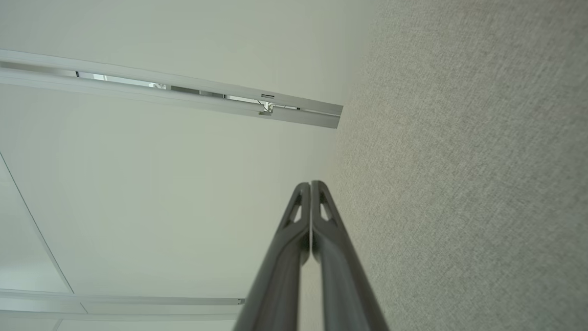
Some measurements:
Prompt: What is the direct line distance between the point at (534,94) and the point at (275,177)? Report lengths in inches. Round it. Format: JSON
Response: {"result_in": 30}

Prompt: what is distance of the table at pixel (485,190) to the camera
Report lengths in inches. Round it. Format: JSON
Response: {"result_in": 6}

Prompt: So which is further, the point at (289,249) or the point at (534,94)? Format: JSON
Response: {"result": "point at (534,94)"}

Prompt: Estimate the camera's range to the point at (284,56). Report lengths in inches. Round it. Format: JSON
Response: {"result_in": 26}

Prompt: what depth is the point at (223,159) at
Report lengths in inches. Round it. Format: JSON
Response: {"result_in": 32}

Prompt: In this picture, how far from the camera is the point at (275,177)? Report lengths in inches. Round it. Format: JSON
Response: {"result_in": 34}

